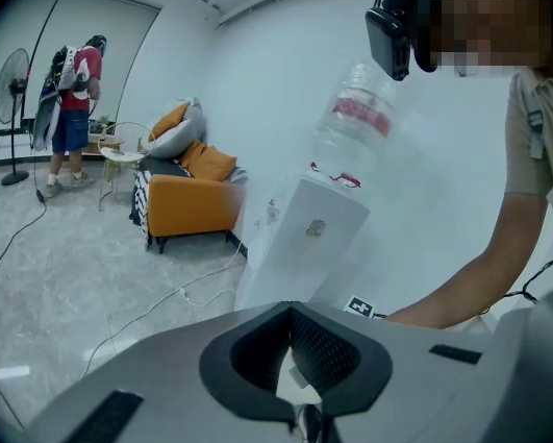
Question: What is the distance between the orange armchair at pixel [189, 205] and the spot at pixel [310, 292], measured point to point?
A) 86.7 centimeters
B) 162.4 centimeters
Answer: A

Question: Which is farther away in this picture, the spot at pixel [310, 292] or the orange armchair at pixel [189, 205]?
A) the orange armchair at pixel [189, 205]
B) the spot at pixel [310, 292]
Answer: A

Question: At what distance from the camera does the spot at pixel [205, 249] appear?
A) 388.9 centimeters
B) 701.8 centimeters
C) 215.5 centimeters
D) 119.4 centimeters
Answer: D

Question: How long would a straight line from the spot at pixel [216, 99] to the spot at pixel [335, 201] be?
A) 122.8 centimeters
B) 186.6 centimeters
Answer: B

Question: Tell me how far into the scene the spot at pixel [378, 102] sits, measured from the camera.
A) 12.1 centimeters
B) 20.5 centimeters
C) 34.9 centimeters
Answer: C

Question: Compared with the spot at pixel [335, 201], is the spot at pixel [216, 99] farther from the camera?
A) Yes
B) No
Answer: A

